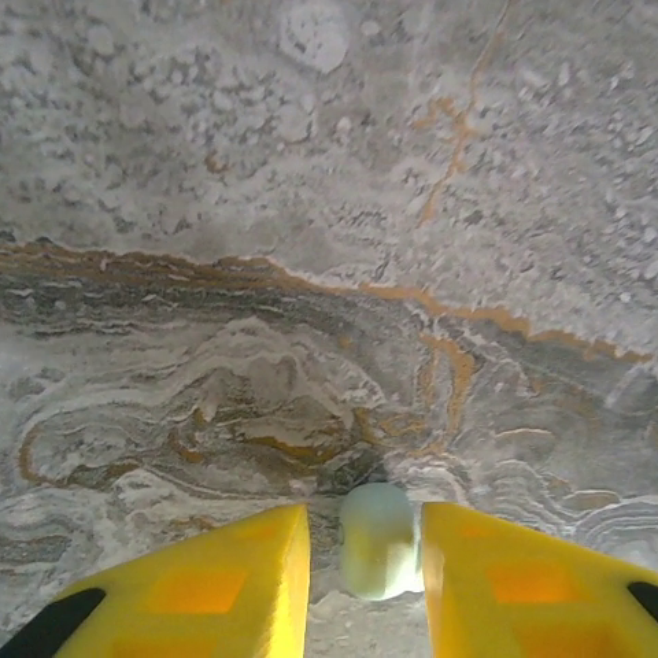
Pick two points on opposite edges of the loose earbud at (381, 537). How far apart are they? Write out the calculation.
Physical size ≈ 2.1 cm
Edge pixels: (381, 483), (381, 599)
Apparent size = 599 − 483 = 116 px
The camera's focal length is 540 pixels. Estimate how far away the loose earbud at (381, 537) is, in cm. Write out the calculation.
Depth = focal length × physical size / apparent size = 540 × 2.1 / 116 = 9.8 cm
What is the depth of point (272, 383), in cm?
9.3
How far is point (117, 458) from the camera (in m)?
0.09
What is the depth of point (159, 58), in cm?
7.3
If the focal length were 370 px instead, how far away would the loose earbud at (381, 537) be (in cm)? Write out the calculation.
Depth = focal length × physical size / apparent size = 370 × 2.1 / 116 = 6.7 cm
